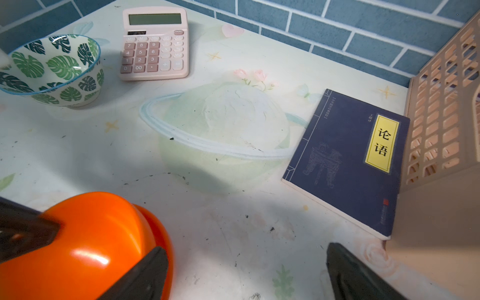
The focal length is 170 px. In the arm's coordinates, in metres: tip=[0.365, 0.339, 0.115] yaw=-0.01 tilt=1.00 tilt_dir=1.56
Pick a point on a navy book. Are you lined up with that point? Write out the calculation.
Navy book: at (344, 168)
Going straight down, the gripper lands at: (241, 257)
Gap right in the picture ≈ 0.136 m
Gap up in the picture ≈ 0.098 m
Picture right, in the arm's axes = (cos(yaw), sin(yaw)) = (cos(-0.01), sin(-0.01)) = (1.000, -0.010)
Picture up, in the arm's axes = (-sin(yaw), cos(yaw)) = (0.010, 1.000)
Move = gap right × picture right + gap up × picture up = 0.136 × (1.000, -0.010) + 0.098 × (0.010, 1.000) = (0.137, 0.097) m
Goal = tip + move = (0.365, 0.339) + (0.137, 0.097) = (0.502, 0.436) m
Distance to move = √(0.137² + 0.097²) = 0.168 m
Lined up (within 0.02 m)? 0.168 ≥ 0.02, so no
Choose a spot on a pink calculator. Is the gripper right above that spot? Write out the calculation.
Pink calculator: at (155, 33)
Going straight down, the gripper lands at: (241, 257)
Gap right in the picture ≈ -0.167 m
Gap up in the picture ≈ 0.340 m
Picture right, in the arm's axes = (cos(yaw), sin(yaw)) = (cos(-0.01), sin(-0.01)) = (1.000, -0.010)
Picture up, in the arm's axes = (-sin(yaw), cos(yaw)) = (0.010, 1.000)
Move = gap right × picture right + gap up × picture up = -0.167 × (1.000, -0.010) + 0.340 × (0.010, 1.000) = (-0.164, 0.342) m
Goal = tip + move = (0.365, 0.339) + (-0.164, 0.342) = (0.201, 0.681) m
Distance to move = √((-0.164)² + 0.342²) = 0.379 m
Lined up (within 0.02 m)? 0.379 ≥ 0.02, so no
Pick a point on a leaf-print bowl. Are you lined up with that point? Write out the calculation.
Leaf-print bowl: at (54, 73)
Going straight down, the gripper lands at: (241, 257)
Gap right in the picture ≈ -0.304 m
Gap up in the picture ≈ 0.234 m
Picture right, in the arm's axes = (cos(yaw), sin(yaw)) = (cos(-0.01), sin(-0.01)) = (1.000, -0.010)
Picture up, in the arm's axes = (-sin(yaw), cos(yaw)) = (0.010, 1.000)
Move = gap right × picture right + gap up × picture up = -0.304 × (1.000, -0.010) + 0.234 × (0.010, 1.000) = (-0.302, 0.237) m
Goal = tip + move = (0.365, 0.339) + (-0.302, 0.237) = (0.063, 0.576) m
Distance to move = √((-0.302)² + 0.237²) = 0.384 m
Lined up (within 0.02 m)? 0.384 ≥ 0.02, so no
